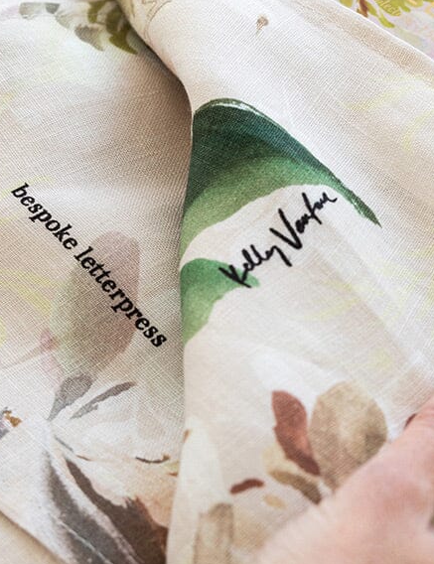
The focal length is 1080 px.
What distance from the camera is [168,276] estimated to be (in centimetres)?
47

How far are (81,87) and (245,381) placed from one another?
0.57 ft

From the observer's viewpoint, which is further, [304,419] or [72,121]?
[72,121]

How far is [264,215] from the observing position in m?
0.43

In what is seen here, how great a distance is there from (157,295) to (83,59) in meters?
0.13

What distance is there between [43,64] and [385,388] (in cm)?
22

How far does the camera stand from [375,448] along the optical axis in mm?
402

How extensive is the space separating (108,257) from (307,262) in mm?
91

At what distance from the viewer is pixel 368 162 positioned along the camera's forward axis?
18.2 inches

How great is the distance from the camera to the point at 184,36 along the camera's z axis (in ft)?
1.57

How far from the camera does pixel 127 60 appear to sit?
52 centimetres

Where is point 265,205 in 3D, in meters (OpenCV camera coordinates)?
(0.02, -0.03, 0.43)

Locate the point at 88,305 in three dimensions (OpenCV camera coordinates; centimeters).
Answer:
(-5, 1, 46)

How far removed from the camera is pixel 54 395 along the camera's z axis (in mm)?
439

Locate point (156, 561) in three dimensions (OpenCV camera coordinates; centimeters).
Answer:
(-2, 10, 41)

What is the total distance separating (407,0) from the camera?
52cm

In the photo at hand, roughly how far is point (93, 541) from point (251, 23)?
0.24 metres

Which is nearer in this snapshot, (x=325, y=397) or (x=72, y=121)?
(x=325, y=397)

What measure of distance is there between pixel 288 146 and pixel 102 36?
0.43 ft

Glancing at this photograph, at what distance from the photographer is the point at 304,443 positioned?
0.40m
